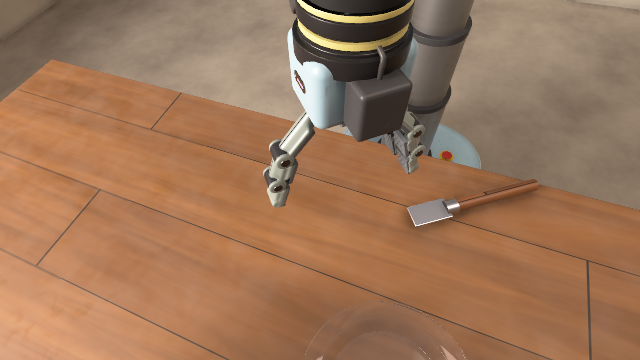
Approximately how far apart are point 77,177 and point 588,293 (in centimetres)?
68.4

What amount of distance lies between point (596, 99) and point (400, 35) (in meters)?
1.890

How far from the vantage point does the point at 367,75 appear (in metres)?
0.168

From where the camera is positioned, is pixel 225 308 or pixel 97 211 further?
pixel 97 211

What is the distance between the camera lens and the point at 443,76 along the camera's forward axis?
0.739m

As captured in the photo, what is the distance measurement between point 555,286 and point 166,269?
0.454m

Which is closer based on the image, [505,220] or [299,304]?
[299,304]

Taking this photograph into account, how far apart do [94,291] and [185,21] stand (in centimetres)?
218.6

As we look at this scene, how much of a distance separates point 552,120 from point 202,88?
177.1 centimetres

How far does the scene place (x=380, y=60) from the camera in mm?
161

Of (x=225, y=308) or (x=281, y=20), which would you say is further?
(x=281, y=20)

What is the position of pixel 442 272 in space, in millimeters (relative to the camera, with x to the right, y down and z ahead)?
(142, 108, 366)

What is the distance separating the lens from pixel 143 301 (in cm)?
37.2

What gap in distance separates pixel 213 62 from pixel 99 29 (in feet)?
3.130

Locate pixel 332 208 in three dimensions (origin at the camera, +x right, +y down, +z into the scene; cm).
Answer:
(1.7, 3.8, 41.9)

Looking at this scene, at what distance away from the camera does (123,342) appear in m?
0.351

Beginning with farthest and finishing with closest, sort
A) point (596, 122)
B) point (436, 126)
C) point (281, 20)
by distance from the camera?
point (281, 20) > point (596, 122) > point (436, 126)

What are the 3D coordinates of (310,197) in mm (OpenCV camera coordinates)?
(-13, 24, 430)

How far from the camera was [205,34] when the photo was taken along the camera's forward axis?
6.599 ft

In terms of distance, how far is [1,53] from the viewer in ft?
6.745

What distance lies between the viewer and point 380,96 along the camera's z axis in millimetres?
166

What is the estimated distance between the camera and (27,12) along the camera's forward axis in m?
2.213

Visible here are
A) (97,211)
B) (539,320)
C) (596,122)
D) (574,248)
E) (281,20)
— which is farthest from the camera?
(281,20)
